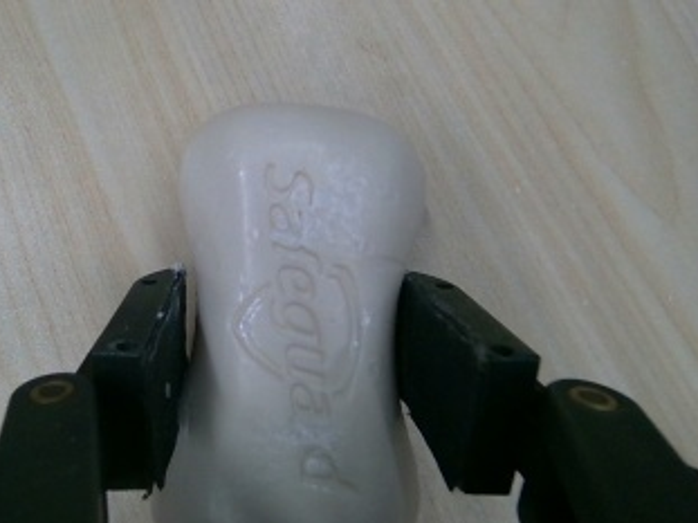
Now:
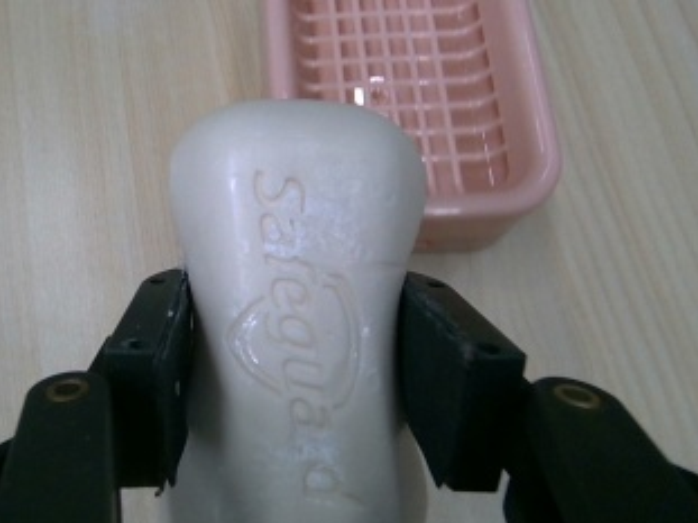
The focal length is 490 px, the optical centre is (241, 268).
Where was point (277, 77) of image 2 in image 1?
out of view
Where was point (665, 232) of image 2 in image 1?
out of view
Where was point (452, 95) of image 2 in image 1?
out of view
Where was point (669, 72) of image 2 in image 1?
out of view
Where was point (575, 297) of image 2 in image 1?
out of view
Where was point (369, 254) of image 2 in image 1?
moved
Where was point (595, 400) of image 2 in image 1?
on the gripper
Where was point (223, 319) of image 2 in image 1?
moved
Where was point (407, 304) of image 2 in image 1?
on the gripper
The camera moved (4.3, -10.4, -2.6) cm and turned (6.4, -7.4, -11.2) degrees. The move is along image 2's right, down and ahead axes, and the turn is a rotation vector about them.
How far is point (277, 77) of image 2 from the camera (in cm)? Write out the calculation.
Match in image 1: out of view, so can't triangulate
Estimated depth ≈ 15.4 cm
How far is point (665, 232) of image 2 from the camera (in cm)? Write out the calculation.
Match in image 1: out of view, so can't triangulate
Estimated depth ≈ 17.1 cm
